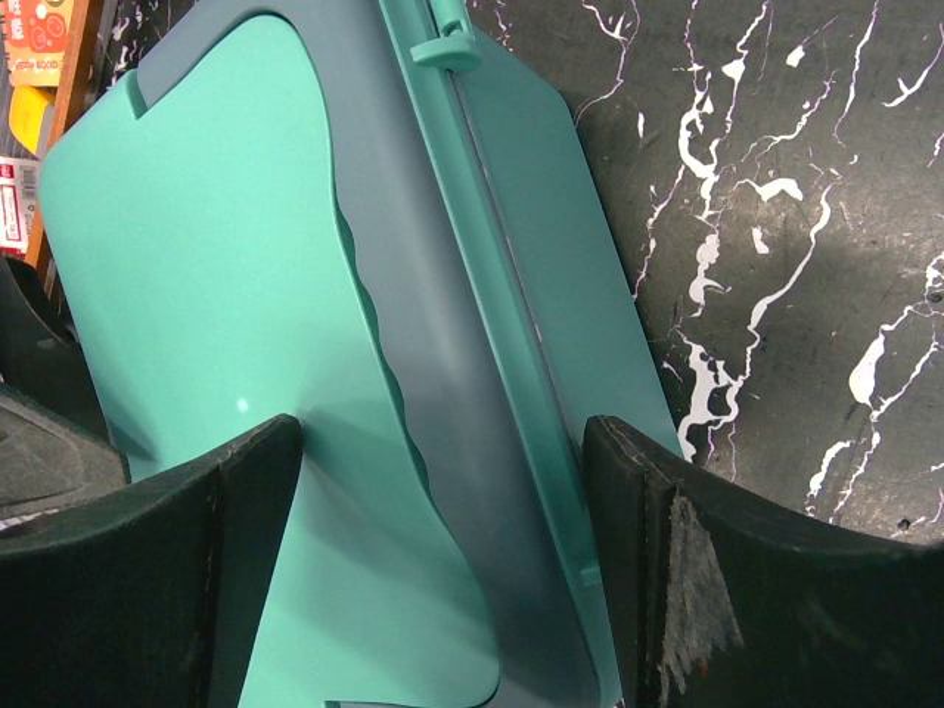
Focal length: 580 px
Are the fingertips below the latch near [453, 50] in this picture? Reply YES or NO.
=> YES
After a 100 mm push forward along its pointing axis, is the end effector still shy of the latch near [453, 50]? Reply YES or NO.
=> NO
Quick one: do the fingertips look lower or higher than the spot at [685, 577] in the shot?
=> higher
